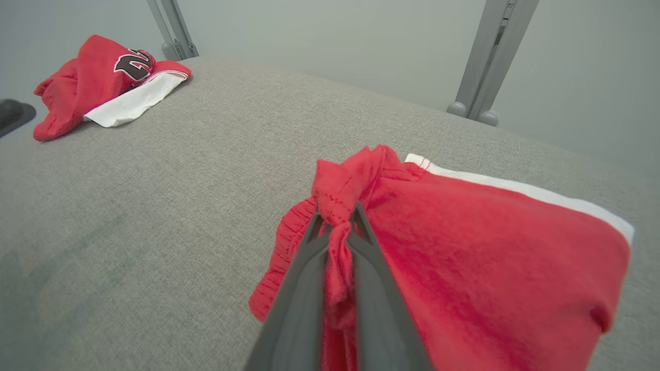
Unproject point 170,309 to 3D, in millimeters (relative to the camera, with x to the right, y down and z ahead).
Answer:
(-104, 83, 164)

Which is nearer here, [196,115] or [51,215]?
[51,215]

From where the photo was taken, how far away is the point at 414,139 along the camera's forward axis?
26.8 centimetres

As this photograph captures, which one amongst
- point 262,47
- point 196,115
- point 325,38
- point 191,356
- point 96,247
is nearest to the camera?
point 191,356

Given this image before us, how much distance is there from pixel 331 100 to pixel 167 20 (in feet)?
3.031

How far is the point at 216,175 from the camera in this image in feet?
0.789

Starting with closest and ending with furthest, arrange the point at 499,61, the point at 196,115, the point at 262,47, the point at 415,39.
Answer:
the point at 196,115, the point at 499,61, the point at 415,39, the point at 262,47

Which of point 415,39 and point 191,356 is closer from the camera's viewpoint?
point 191,356

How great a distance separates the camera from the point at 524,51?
0.443m

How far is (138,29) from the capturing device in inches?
32.15

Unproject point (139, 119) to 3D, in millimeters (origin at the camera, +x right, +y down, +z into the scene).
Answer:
(-244, -82, 321)

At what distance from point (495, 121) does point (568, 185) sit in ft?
1.232

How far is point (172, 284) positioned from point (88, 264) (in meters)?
0.081

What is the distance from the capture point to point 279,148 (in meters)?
0.262

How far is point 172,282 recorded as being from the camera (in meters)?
0.176

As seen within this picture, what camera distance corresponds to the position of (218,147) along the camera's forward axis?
0.881ft

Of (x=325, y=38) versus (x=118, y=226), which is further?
(x=325, y=38)

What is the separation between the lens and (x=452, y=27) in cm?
47.7

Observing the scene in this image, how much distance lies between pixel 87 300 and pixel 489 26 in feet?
2.145

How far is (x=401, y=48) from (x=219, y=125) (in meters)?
0.449

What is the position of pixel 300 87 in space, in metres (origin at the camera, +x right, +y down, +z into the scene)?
(-0.041, -0.137, 0.363)

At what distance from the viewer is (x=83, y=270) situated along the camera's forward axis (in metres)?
0.188

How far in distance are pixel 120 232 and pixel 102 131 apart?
188mm
